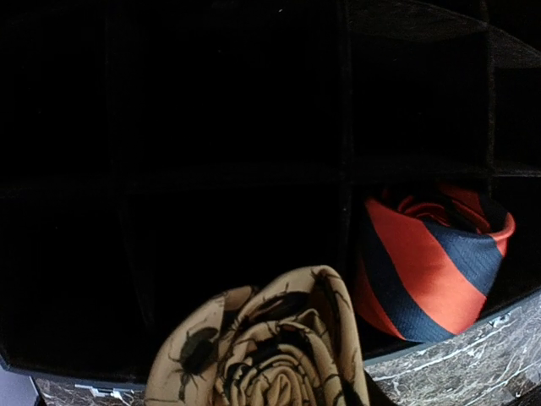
- Order the surface at 357,372 and the surface at 494,326 by distance to the camera: which is closest?
= surface at 357,372
- The surface at 415,221 or the surface at 183,331: which one is farther away from the camera?
= surface at 415,221
- Between the surface at 299,352 and the surface at 401,316, which is nearer the lens?
= surface at 299,352
- How far does the surface at 354,24 lie from the point of view of this shot, in centimeters?
= 12.6
- how far is it the surface at 354,24 to the surface at 494,326
Answer in centimeters.
= 34.4
- dist the surface at 183,331 to the surface at 415,221, in centimeters?
= 8.9
